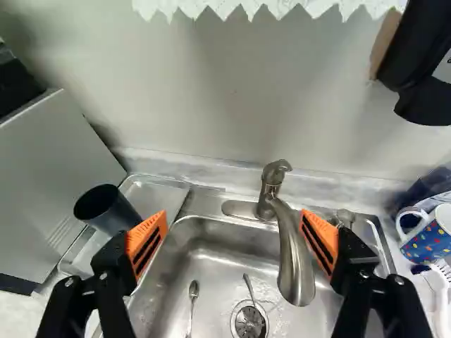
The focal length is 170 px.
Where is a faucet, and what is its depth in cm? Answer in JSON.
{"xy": [297, 277], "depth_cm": 21.9}
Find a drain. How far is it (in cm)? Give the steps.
Pixel: (248, 320)
Edge pixels: (231, 318), (267, 318)
Size in the image = 267 - 231 = 36 px
True size ~ 10.7 cm
Distance from the camera = focal length * true size / size in the image = 170 * 10.7 / 36 = 50.5 cm
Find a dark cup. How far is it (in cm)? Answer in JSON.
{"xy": [102, 217], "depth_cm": 32.5}
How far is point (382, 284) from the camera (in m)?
0.102
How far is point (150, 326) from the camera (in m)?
0.433
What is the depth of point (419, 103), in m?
0.217
